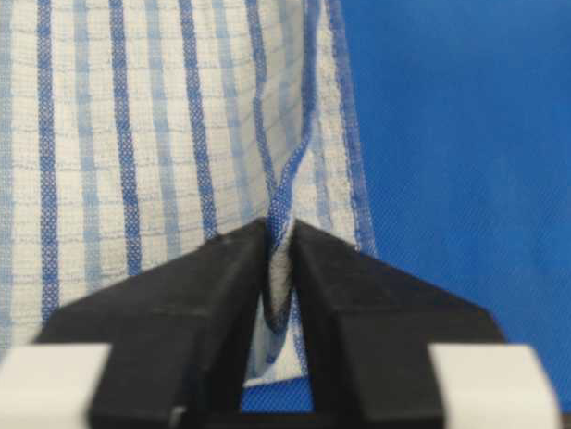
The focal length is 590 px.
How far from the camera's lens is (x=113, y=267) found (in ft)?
0.659

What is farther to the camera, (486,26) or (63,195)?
(486,26)

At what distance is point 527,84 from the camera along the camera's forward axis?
25.3 cm

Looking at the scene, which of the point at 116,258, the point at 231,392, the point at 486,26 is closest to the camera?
the point at 231,392

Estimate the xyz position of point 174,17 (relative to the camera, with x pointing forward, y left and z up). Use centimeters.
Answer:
(23.4, 4.4, 7.9)

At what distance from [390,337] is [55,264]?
0.152 metres

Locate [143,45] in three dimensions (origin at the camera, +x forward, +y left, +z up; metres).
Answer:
(0.229, 0.055, 0.066)

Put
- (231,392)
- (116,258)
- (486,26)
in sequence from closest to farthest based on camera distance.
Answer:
(231,392) → (116,258) → (486,26)

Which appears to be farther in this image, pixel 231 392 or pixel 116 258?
pixel 116 258

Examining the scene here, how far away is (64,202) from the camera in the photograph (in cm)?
20.5

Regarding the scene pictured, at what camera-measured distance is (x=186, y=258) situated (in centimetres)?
12.1

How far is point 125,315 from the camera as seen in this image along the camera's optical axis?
80 mm

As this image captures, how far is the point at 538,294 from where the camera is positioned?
0.741 ft

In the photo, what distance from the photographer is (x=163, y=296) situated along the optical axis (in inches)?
3.61

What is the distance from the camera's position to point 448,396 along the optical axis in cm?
6.5

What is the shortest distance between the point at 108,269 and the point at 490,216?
0.145 meters

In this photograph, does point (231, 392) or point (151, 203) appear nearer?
point (231, 392)

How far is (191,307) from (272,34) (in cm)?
17.7

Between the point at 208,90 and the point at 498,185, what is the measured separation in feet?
0.397

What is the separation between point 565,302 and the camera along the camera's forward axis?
0.743ft

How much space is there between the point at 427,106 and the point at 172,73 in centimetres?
10.4

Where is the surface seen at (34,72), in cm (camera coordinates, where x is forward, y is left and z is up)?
(21.7, 9.4, 5.3)

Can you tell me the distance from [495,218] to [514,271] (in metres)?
0.022
